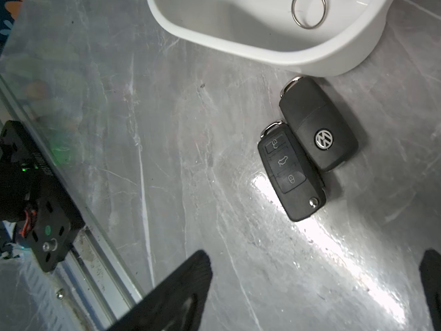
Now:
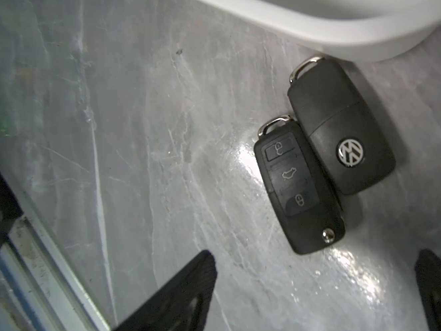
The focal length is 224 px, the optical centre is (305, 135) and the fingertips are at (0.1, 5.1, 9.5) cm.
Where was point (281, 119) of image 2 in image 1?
[276, 124]
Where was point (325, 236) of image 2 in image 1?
[312, 204]
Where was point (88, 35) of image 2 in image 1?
[137, 81]
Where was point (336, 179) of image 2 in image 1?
[316, 160]
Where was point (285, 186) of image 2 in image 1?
[281, 170]
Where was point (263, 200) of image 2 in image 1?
[268, 188]
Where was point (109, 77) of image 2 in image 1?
[152, 110]
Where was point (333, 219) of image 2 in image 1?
[317, 190]
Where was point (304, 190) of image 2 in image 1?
[294, 171]
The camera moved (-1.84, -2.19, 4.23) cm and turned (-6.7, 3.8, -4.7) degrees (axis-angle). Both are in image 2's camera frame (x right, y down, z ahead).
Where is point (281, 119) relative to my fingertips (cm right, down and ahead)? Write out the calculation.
Same point in image 1: (276, 124)
Lens distortion: small
Without the rotation = (276, 124) rotated by (6.7, -3.8, 4.7) degrees = (262, 94)
Parallax in y = 94 - 119 = -25 px
Pixels from centre = 94 - 135 = -41 px
Depth = (focal length × move down - pixels from centre × move ahead) / parallax = (224 × (-2.19) - (-41) × 4.23) / (-25) = (-490.56 - (-173.43)) / (-25) = -317.13 / (-25) = 12.7 cm
Right of the camera = (x - centre x) × depth / focal length = (281 - 305) × 12.7 / 224 = -1.4 cm
Down from the camera = (y - centre y) × depth / focal length = (119 - 135) × 12.7 / 224 = -0.9 cm
From the fingertips = (right, down, depth) - fingertips = (-1.4, -0.9, 12.7) - (0.1, 5.1, 9.5) = (-1.5, -6.0, 3.2) cm
Between the fingers? no
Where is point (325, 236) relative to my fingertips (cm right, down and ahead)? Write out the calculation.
Same point in image 1: (312, 204)
Lens distortion: small
Without the rotation = (312, 204) rotated by (6.7, -3.8, 4.7) degrees = (293, 176)
Parallax in y = 176 - 236 = -60 px
Pixels from centre = 176 - 135 = 41 px
Depth = (focal length × move down - pixels from centre × move ahead) / parallax = (224 × (-2.19) - 41 × 4.23) / (-60) = (-490.56 - 173.43) / (-60) = -663.99 / (-60) = 11.1 cm
Right of the camera ≈ 1.0 cm
Down from the camera ≈ 4.6 cm
From the fingertips = (right, down, depth) - fingertips = (1.0, 4.6, 11.1) - (0.1, 5.1, 9.5) = (0.9, -0.5, 1.6) cm
Between the fingers? no
